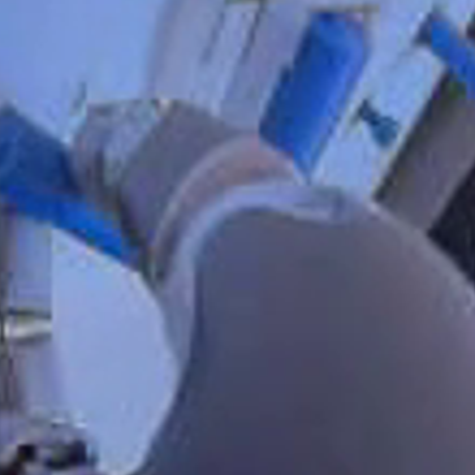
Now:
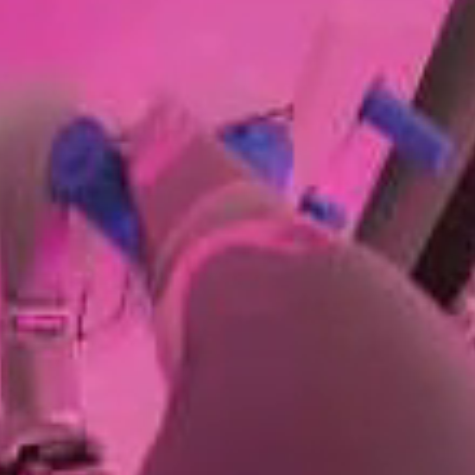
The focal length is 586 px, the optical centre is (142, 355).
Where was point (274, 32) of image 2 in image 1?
out of view
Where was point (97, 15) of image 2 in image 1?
out of view
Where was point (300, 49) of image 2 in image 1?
out of view
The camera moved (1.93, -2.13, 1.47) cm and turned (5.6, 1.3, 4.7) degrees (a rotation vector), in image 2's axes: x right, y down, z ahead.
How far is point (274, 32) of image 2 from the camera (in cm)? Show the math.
Match in image 1: out of view, so can't triangulate
Depth by eye ≈ 18.3 cm
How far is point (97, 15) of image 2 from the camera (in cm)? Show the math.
Match in image 1: out of view, so can't triangulate
Depth by eye ≈ 12.6 cm
